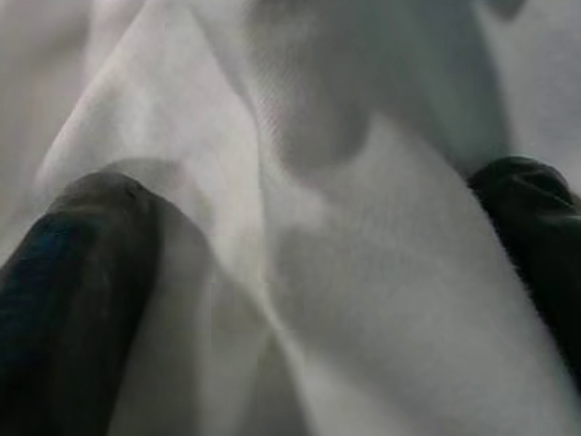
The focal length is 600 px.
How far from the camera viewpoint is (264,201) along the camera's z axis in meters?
0.08

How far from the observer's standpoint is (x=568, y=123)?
103 millimetres

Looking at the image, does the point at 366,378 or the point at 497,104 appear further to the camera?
the point at 497,104

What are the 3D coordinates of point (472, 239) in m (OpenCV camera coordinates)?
(0.022, 0.003, 0.074)

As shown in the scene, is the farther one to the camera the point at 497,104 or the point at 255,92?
the point at 497,104

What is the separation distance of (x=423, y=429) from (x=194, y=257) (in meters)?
0.04

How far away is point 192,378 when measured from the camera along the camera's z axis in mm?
85

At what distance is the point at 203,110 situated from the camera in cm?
10.0

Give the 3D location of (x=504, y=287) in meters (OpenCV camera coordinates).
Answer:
(0.025, 0.008, 0.071)

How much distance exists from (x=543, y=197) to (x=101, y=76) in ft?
0.25

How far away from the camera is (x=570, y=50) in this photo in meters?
0.10

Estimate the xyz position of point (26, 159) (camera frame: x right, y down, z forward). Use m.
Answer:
(-0.046, -0.010, 0.101)

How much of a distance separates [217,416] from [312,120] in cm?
5.1

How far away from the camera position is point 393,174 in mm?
75

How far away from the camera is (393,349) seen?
0.231 feet

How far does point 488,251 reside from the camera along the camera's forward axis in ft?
0.24

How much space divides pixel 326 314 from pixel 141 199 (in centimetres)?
3.9

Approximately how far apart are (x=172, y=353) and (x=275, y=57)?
0.04 metres

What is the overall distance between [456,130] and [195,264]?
0.05 meters

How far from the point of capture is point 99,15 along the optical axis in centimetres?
10.8

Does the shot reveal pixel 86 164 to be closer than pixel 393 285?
No
